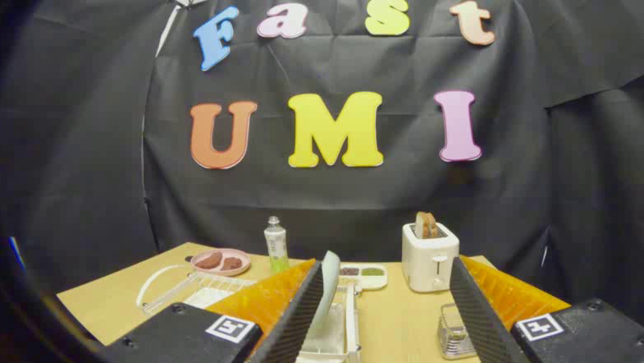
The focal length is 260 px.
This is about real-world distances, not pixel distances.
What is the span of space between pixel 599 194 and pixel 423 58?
2.854 feet

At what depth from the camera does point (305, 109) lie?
3.162ft

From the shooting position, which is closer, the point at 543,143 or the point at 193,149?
the point at 543,143

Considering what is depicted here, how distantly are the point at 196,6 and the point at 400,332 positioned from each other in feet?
5.941

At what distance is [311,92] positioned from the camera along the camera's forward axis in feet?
3.125

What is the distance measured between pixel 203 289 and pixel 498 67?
1.343 m

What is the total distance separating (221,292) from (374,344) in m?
0.417

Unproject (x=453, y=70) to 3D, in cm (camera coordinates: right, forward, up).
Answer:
(49.4, 85.3, 50.1)

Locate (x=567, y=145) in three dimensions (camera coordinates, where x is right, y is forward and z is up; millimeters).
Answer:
(857, 628, 127)

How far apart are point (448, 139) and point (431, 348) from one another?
2.591 feet

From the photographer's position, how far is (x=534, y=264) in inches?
31.06

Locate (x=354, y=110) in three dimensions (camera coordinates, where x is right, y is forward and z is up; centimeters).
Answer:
(11.4, 93.3, 29.7)

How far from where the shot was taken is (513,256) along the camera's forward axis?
81.3 centimetres

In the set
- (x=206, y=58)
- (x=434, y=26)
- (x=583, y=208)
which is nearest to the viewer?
(x=583, y=208)

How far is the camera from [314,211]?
96.9cm

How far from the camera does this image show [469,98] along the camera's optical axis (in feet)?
2.751

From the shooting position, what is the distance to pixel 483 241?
0.855m

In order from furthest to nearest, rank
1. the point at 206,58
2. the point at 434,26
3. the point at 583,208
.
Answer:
the point at 206,58 > the point at 434,26 > the point at 583,208

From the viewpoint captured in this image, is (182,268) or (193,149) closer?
(182,268)

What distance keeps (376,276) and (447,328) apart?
382mm

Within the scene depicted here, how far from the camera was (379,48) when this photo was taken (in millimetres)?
897

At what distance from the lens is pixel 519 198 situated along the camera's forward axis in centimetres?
80.2
